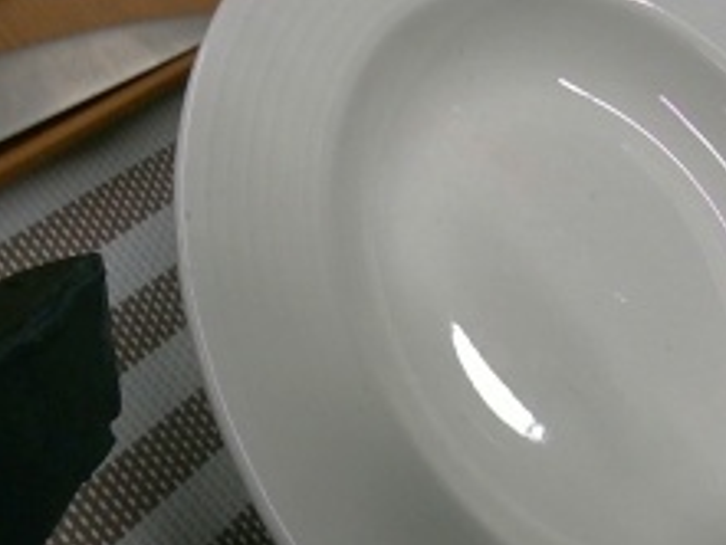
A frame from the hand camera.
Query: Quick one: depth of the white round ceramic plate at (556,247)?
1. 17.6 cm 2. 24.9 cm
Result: 1. 17.6 cm
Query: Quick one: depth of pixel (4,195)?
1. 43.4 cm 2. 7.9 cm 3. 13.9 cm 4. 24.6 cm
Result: 3. 13.9 cm
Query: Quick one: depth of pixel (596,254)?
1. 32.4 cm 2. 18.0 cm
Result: 2. 18.0 cm
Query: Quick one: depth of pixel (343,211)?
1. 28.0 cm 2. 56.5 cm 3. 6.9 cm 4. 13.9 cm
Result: 4. 13.9 cm
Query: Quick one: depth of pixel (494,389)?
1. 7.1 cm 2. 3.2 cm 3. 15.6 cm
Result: 3. 15.6 cm
